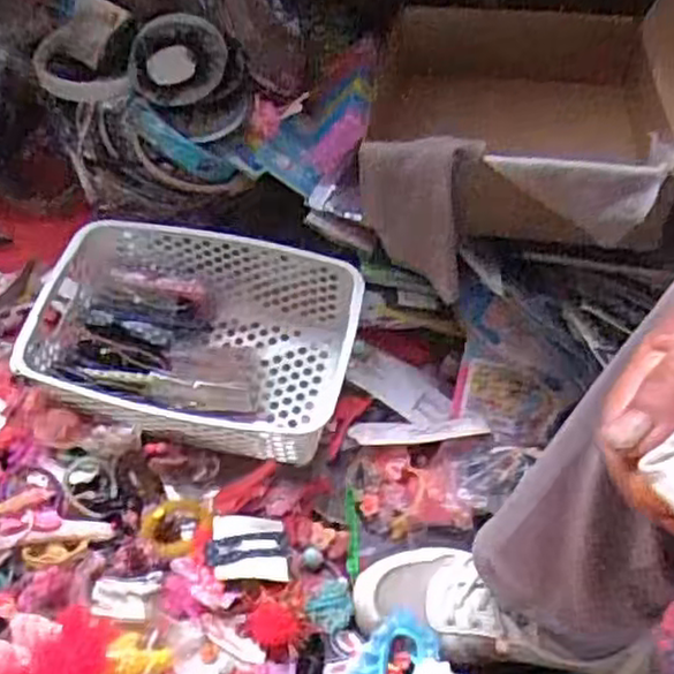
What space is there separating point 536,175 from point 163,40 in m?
0.387

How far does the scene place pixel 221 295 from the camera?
0.845 metres

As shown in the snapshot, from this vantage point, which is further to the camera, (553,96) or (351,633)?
(553,96)

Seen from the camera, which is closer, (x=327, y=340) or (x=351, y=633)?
(x=351, y=633)

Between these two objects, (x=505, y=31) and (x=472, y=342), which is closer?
(x=472, y=342)

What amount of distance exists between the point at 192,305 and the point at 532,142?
533 mm

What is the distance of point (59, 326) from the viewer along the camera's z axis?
815mm

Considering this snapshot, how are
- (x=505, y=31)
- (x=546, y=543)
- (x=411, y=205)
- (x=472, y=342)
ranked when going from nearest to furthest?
(x=546, y=543), (x=411, y=205), (x=472, y=342), (x=505, y=31)

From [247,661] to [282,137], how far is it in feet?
1.658

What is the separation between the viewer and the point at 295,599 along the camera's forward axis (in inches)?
26.78

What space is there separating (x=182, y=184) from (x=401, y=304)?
0.863ft

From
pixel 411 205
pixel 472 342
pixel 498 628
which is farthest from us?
pixel 472 342

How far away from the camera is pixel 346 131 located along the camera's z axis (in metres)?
0.804

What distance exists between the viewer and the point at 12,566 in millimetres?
654

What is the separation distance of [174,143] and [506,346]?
38.3 centimetres

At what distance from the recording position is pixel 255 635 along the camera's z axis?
0.662 m

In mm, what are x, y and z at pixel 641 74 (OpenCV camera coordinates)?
(403, -349, 1071)

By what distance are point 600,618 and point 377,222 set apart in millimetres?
370

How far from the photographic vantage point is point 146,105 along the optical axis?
30.18 inches

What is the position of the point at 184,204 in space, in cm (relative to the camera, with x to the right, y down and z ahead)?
(-16.7, -14.6, 87.2)

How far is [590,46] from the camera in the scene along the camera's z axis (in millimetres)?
967

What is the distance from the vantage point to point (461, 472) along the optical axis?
2.395 feet

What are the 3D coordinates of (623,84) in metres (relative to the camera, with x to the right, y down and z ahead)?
(0.374, -0.330, 1.053)
